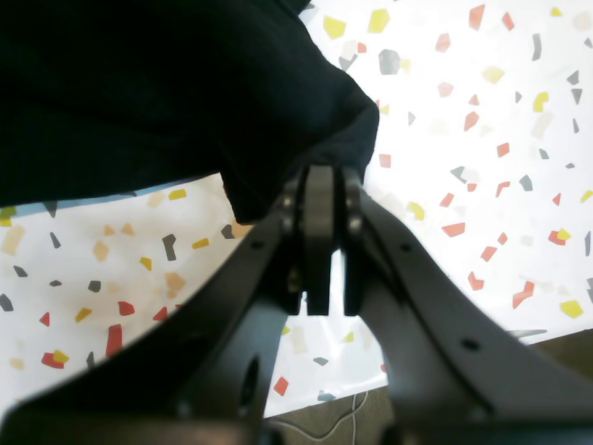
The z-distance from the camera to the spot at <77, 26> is 166 mm.
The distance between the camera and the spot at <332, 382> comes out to 200 mm.
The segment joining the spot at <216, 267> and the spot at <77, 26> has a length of 133 mm.
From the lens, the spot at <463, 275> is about 194 mm away.
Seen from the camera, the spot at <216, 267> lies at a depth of 197 mm.
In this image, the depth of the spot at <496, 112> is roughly 186 mm.
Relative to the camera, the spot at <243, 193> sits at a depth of 180 mm.
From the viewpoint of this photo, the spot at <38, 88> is 172 mm away.
